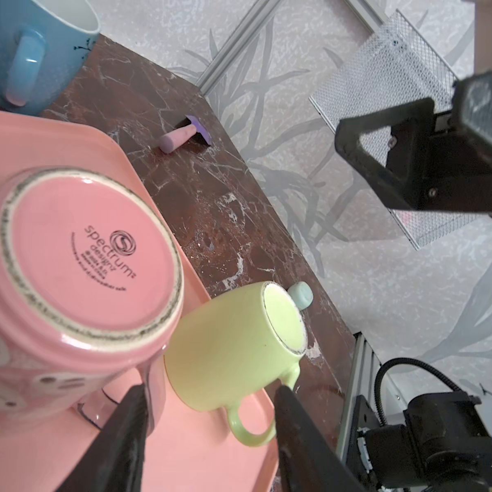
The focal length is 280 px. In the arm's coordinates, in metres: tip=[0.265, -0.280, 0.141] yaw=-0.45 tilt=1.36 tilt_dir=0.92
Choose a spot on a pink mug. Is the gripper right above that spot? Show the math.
Pink mug: pixel (58, 310)
Where the gripper would land: (61, 471)
Error right in the picture ≈ -0.055 m
Error up in the picture ≈ 0.017 m
Picture right, in the arm's axes = (cos(yaw), sin(yaw)) = (cos(-0.45), sin(-0.45)) = (0.900, -0.435)
Picture up, in the arm's axes = (-sin(yaw), cos(yaw)) = (0.435, 0.900)
Move = error right × picture right + error up × picture up = -0.055 × (0.900, -0.435) + 0.017 × (0.435, 0.900) = (-0.042, 0.039) m
Target = tip + move = (0.265, -0.280) + (-0.042, 0.039) = (0.223, -0.241) m
Distance to move = √((-0.042)² + 0.039²) = 0.057 m
Lined up (within 0.02 m)? 0.057 ≥ 0.02, so no
